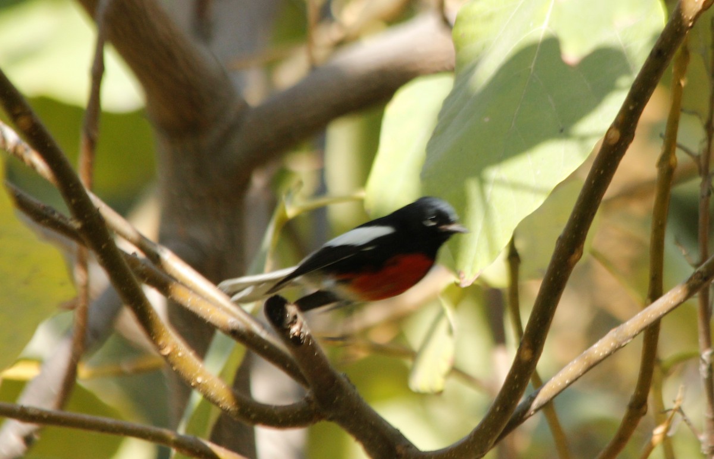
[INFO] the thin twig at <160, 283> distance to camera: 48.3 cm
[INFO] lens-to-green leaf at <404, 143> distance: 64.4 cm
[INFO] line length the painted redstart at <362, 259> to the green leaf at <404, 143>: 9.1 cm
